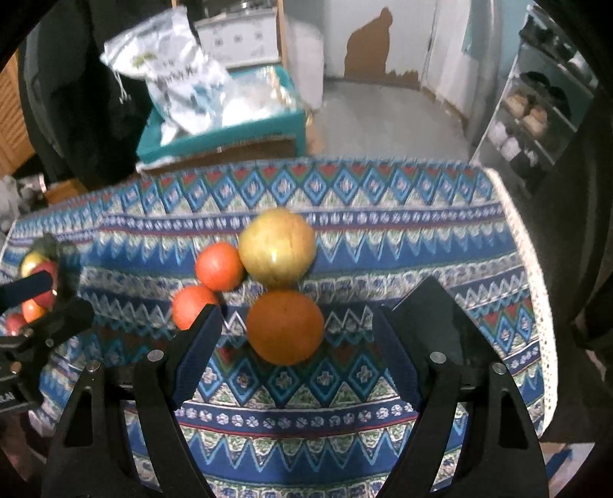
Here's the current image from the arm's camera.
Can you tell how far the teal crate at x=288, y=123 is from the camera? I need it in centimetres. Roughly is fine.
Around 41 centimetres.

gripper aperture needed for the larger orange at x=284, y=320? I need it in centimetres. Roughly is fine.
That'd be about 6 centimetres.

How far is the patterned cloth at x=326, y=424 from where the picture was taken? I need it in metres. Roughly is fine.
Estimated at 0.16 metres.

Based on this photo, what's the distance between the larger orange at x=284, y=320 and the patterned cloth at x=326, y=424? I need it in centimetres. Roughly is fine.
Around 11 centimetres.

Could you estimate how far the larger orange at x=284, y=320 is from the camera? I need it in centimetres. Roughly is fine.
About 17 centimetres.

